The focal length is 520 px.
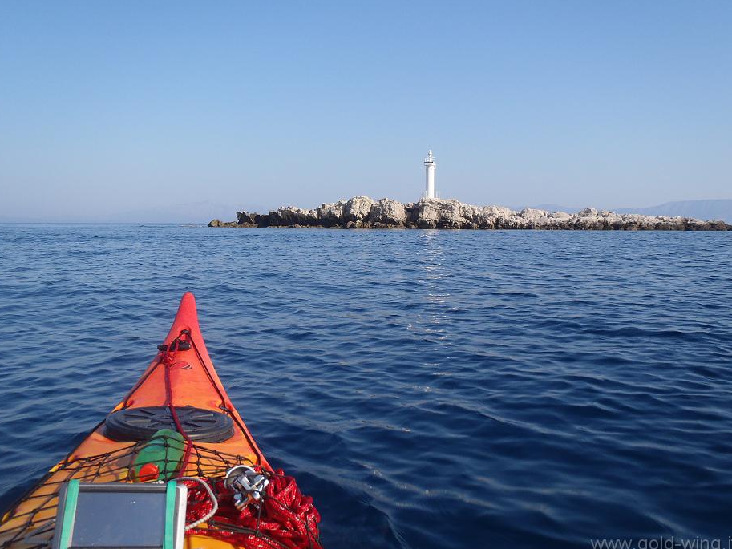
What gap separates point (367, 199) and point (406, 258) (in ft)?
157

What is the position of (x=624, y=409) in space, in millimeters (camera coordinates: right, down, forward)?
(2902, 1509, 5820)

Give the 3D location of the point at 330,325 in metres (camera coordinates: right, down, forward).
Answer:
(-0.71, 1.03, 10.58)

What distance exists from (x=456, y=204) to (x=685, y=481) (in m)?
67.5

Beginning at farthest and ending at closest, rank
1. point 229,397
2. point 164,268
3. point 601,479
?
point 164,268 > point 229,397 > point 601,479

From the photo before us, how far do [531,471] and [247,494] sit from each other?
2641mm

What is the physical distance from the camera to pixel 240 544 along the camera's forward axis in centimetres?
276

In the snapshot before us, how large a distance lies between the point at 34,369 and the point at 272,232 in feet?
177

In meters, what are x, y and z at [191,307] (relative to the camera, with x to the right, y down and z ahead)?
(-2.28, 0.43, 6.91)

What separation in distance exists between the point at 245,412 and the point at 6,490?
91.3 inches

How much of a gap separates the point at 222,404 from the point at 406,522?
6.87ft

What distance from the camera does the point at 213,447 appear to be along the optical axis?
3960 millimetres

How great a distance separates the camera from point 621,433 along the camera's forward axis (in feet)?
16.9

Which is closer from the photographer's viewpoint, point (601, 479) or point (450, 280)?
point (601, 479)

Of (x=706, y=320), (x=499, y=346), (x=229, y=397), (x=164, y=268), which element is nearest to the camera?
(x=229, y=397)

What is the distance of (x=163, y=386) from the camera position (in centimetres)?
518

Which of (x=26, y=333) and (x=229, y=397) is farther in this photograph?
(x=26, y=333)

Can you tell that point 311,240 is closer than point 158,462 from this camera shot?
No

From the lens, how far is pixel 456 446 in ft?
16.6

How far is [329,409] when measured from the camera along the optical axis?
6139 mm

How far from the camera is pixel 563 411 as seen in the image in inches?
229

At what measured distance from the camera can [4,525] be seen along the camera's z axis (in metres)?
2.99

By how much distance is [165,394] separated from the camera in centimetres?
497
